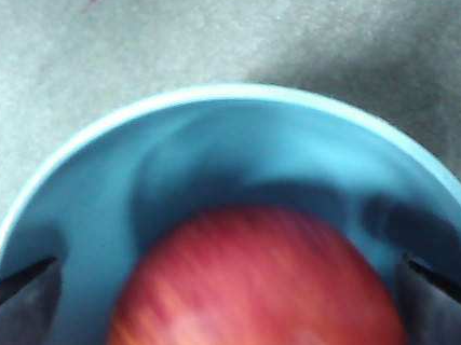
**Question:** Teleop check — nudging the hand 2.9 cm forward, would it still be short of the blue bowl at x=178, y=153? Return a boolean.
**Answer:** False

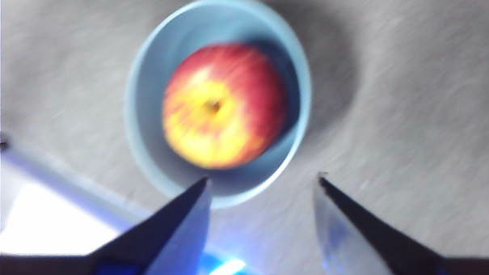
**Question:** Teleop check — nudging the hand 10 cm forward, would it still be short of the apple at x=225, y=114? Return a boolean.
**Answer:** False

